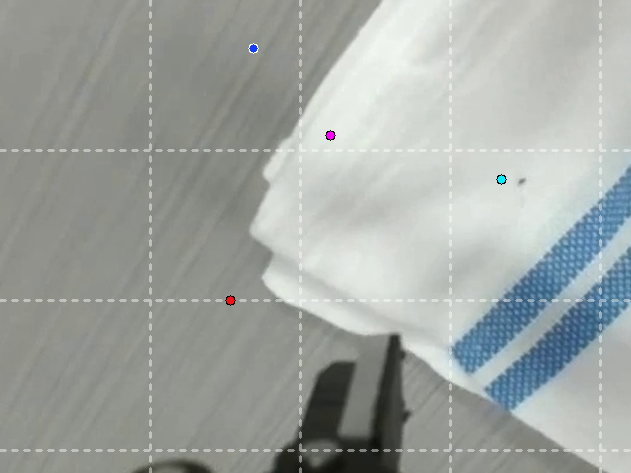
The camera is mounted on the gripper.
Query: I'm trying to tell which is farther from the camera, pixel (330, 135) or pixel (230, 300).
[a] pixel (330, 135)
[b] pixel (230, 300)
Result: b
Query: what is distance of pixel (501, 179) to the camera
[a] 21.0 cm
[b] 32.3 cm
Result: a
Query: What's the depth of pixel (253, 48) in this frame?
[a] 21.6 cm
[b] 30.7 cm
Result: a
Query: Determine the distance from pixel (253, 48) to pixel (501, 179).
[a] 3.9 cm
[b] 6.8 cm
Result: b
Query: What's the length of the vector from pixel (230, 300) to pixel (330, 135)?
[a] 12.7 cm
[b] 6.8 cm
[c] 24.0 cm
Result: b
